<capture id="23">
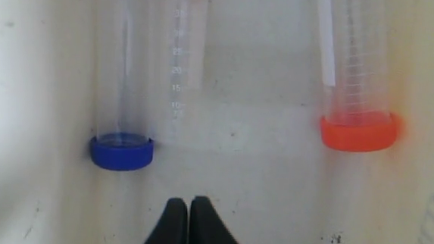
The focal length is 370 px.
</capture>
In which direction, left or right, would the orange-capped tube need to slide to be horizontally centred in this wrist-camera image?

left

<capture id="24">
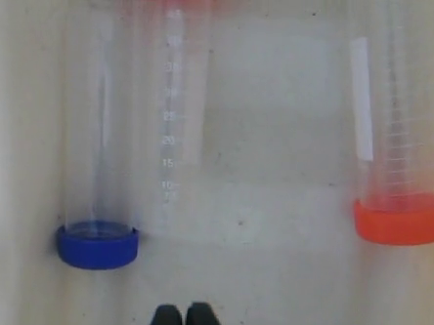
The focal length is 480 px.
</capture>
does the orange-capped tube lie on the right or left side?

right

